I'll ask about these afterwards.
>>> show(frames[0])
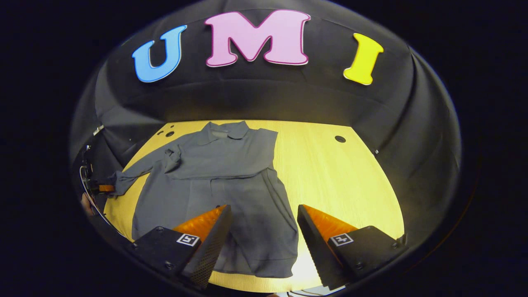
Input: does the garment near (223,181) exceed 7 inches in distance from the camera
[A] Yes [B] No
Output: [A] Yes
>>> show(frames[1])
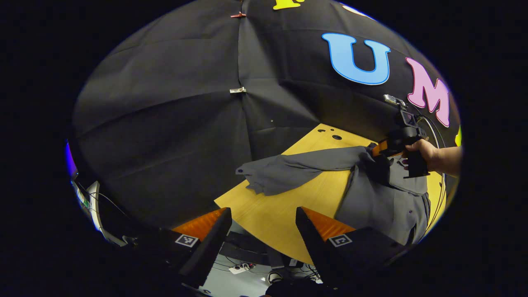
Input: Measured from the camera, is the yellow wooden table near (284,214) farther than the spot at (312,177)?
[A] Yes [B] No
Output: [B] No
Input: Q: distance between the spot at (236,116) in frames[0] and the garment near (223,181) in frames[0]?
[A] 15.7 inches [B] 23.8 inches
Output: [A] 15.7 inches
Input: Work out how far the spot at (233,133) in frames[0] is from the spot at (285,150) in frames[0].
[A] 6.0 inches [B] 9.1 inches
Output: [B] 9.1 inches
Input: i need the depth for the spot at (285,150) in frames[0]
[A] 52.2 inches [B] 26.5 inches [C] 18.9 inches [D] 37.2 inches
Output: [C] 18.9 inches
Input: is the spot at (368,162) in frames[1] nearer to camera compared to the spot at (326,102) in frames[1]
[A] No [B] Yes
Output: [B] Yes
